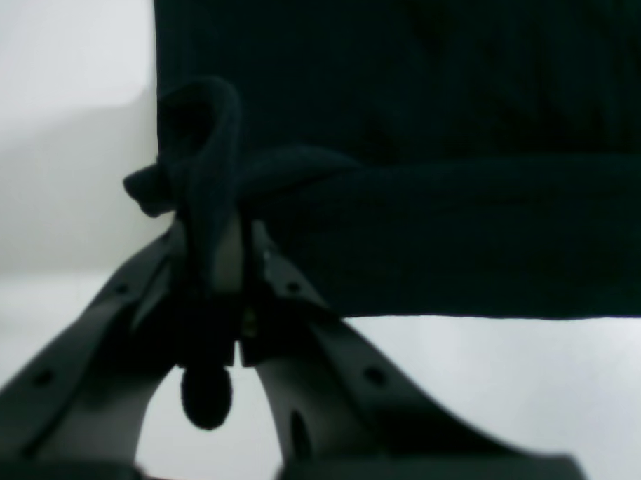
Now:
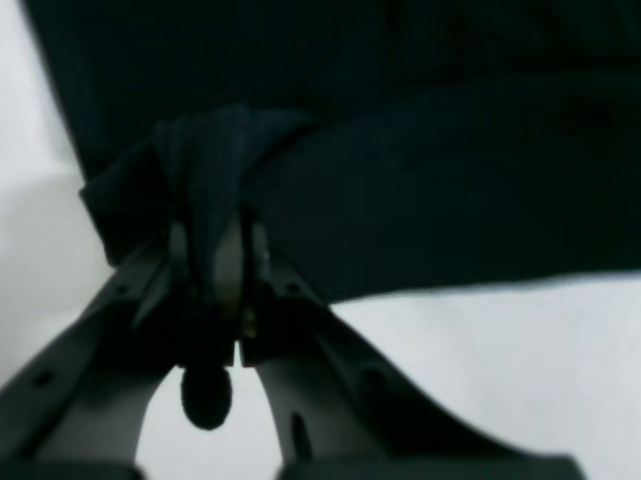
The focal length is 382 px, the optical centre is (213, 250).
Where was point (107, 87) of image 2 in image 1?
[247, 77]
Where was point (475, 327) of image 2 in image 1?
[499, 336]
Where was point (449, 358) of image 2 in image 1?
[473, 358]
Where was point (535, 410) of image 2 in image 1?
[530, 413]
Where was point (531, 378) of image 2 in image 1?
[533, 386]
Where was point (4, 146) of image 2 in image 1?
[128, 101]
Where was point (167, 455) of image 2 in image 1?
hidden
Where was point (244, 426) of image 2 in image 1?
hidden
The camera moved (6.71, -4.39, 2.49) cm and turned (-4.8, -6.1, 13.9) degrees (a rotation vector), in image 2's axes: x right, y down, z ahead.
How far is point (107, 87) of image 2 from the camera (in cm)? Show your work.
Same point in image 1: (247, 77)
Lens distortion: small
Without the rotation = (247, 77) rotated by (4.8, 6.1, -13.9) degrees = (241, 27)
Shift in x = 241 - 107 = 134 px
Pixels from centre = 241 - 213 = 28 px
Depth = (focal length * move right - pixels from centre * move ahead) / shift = (382 * 6.71 - 28 * 2.49) / 134 = (2563.22 - 69.72) / 134 = 2493.5 / 134 = 18.6 cm
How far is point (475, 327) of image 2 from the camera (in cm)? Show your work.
Same point in image 1: (499, 336)
Lens distortion: small
Without the rotation = (499, 336) rotated by (4.8, 6.1, -13.9) degrees = (575, 228)
Shift in x = 575 - 475 = 100 px
Pixels from centre = 575 - 213 = 362 px
Depth = (focal length * move right - pixels from centre * move ahead) / shift = (382 * 6.71 - 362 * 2.49) / 100 = (2563.22 - 901.38) / 100 = 1661.84 / 100 = 16.6 cm
